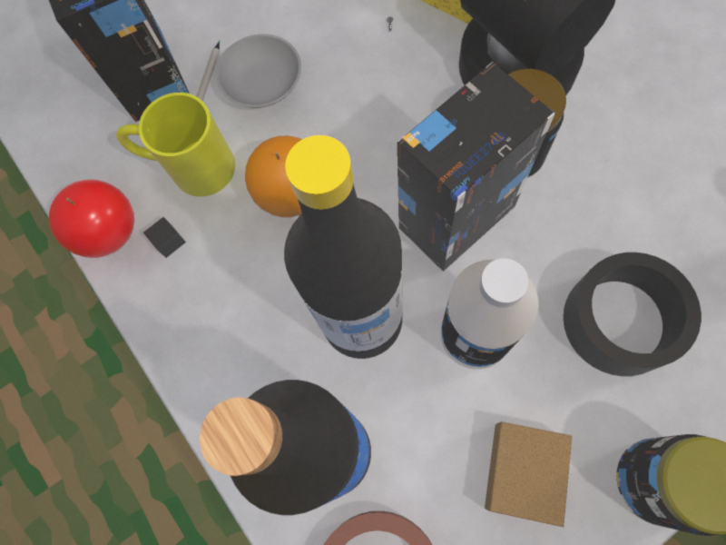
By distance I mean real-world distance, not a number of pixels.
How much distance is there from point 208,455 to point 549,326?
0.39m

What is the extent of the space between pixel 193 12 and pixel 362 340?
45.6 centimetres

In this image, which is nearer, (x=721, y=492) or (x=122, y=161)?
(x=721, y=492)

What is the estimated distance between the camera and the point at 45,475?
1.14 meters

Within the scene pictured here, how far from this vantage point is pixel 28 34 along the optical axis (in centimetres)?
68.8

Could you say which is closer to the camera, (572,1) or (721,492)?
(721,492)

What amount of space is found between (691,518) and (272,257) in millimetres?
402

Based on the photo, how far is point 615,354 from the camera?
19.10 inches

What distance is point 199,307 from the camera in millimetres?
572

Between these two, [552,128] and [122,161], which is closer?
[552,128]

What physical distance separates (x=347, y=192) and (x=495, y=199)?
24.5 centimetres

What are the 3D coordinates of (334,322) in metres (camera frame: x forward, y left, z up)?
(0.414, 0.020, -0.035)

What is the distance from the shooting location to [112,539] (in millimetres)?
1095

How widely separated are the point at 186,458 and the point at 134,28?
836 millimetres

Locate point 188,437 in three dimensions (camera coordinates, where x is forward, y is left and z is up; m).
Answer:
(0.535, 0.157, -0.148)

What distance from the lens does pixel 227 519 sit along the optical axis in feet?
3.58

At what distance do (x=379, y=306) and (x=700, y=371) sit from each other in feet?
1.05

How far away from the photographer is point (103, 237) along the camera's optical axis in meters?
0.55

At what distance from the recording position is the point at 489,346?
0.43 metres

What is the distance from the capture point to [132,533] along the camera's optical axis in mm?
1095

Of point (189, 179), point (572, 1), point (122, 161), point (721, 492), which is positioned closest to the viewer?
point (721, 492)

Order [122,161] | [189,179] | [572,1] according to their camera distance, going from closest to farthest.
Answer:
[572,1], [189,179], [122,161]

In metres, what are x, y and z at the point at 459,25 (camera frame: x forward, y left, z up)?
(0.652, -0.106, 0.270)
